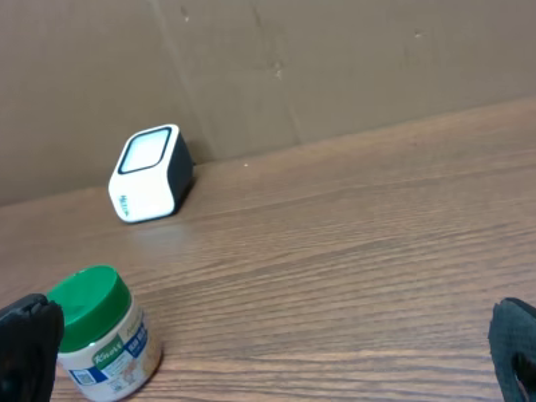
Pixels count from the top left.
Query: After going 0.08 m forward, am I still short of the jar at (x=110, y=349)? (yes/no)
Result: yes
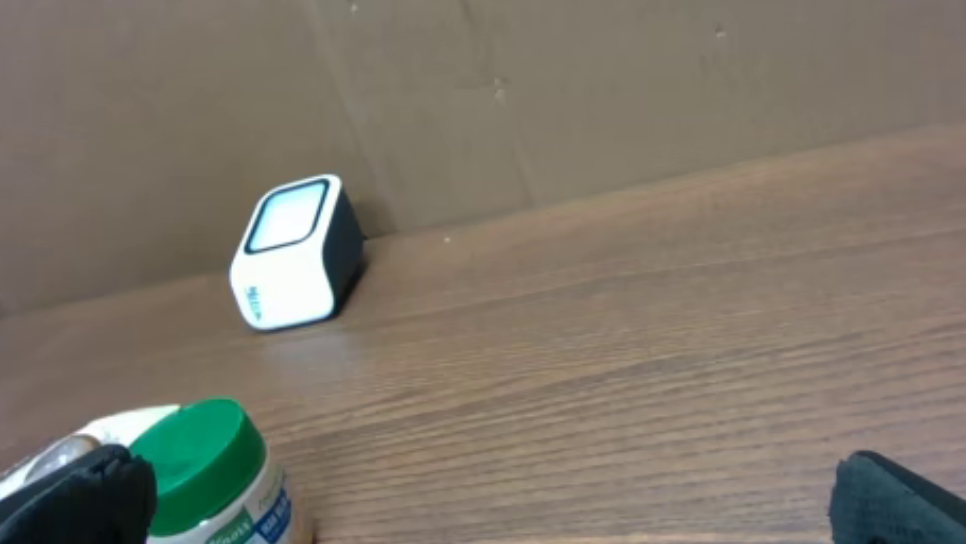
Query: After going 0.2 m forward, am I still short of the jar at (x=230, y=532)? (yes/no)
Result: no
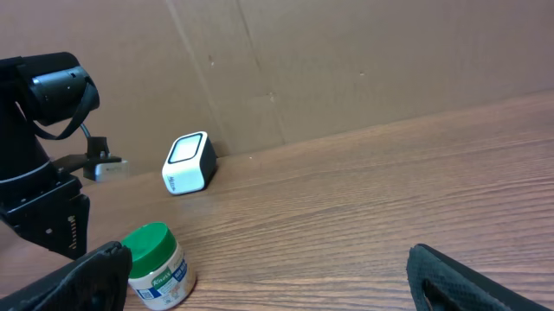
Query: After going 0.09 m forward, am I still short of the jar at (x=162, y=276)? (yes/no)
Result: yes
